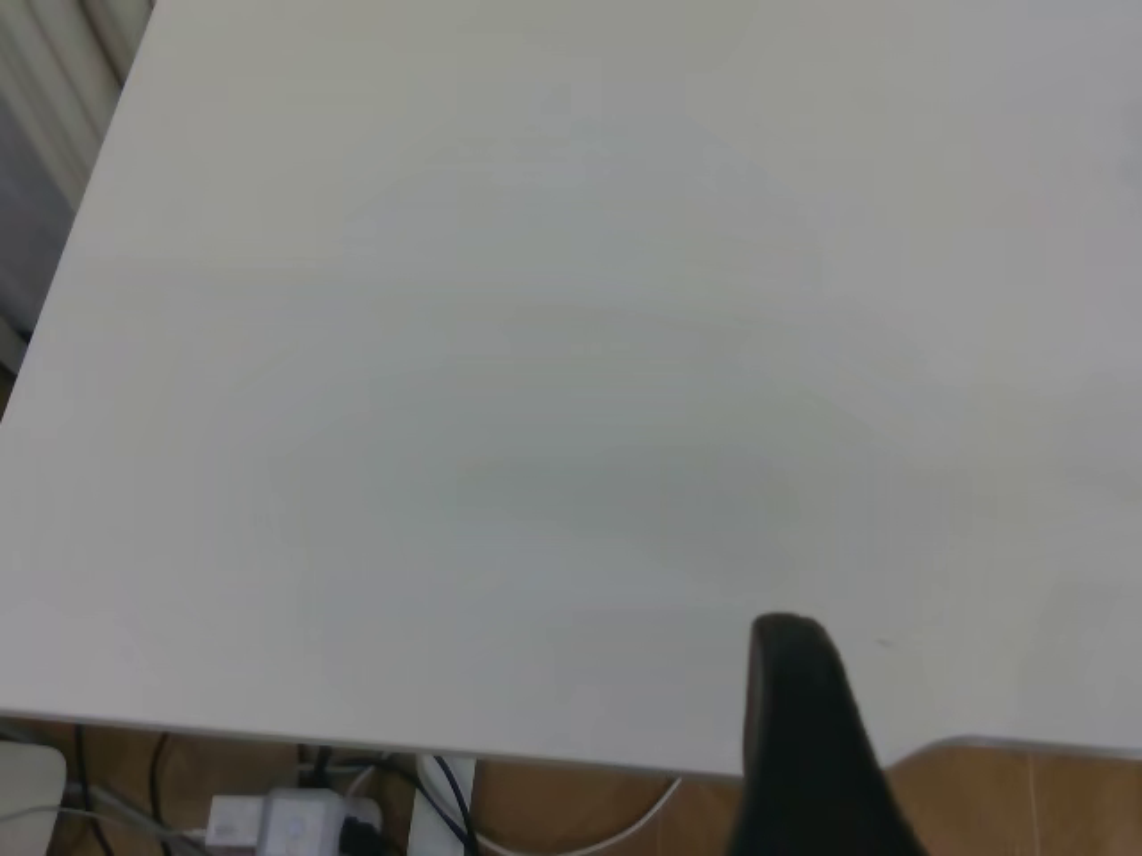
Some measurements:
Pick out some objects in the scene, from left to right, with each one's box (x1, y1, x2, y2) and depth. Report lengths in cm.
- white curtain: [0, 0, 150, 333]; 70.9 cm
- white power adapter: [203, 788, 382, 856]; 133.7 cm
- black cable: [303, 745, 332, 788]; 143.4 cm

